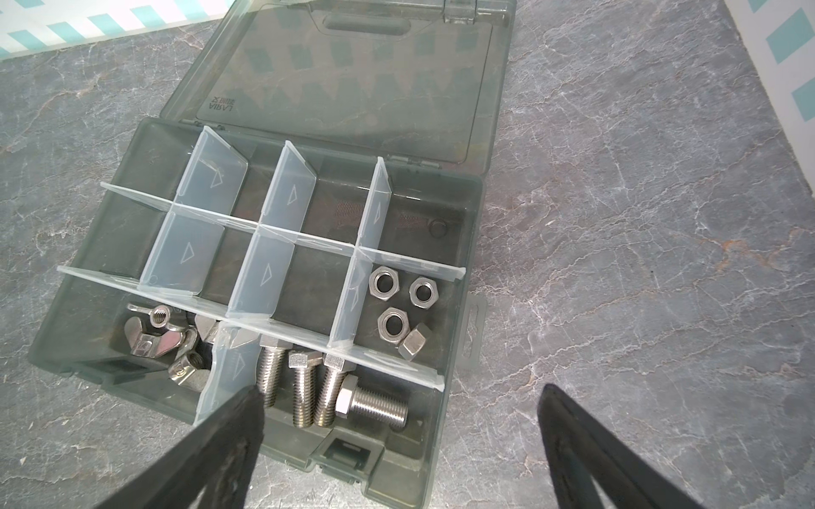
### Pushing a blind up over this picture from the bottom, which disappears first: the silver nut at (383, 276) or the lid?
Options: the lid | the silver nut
the silver nut

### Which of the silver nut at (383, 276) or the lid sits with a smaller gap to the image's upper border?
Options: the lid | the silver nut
the lid

